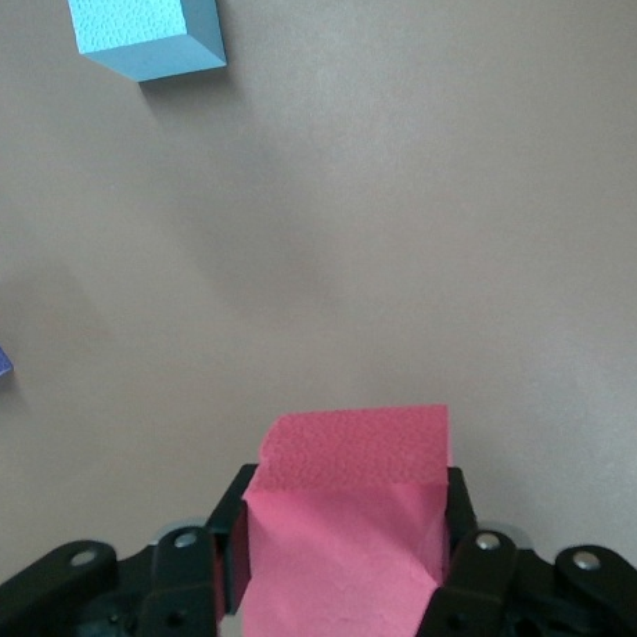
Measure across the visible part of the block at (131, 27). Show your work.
Physical size: about 7.8 cm
Endpoints: (74, 27), (219, 27)
Apparent size = 219 - 74 = 145 px
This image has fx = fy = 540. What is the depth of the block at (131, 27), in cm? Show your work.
Depth = focal length * physical size / apparent size = 540 * 7.8 / 145 = 29.0 cm
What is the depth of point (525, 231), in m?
0.337
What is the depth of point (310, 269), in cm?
34.8
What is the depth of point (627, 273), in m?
0.337
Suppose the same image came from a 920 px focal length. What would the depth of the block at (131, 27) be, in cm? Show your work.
Depth = focal length * physical size / apparent size = 920 * 7.8 / 145 = 49.5 cm
